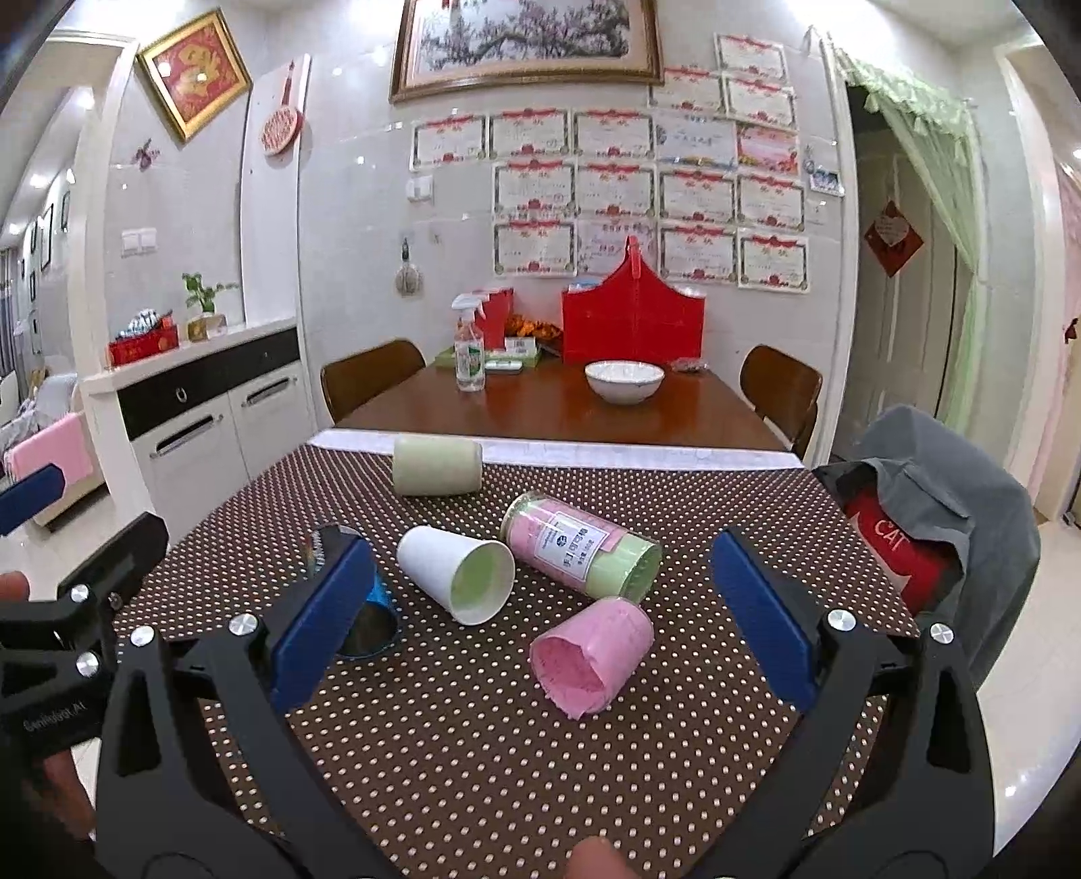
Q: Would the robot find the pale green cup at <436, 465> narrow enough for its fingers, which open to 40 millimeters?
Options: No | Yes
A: No
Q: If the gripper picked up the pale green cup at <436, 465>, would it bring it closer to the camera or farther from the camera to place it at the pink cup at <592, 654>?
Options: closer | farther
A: closer
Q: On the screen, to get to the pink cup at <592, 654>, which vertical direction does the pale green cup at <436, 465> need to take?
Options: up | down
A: down
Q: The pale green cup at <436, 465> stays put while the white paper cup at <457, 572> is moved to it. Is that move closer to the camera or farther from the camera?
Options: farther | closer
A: farther
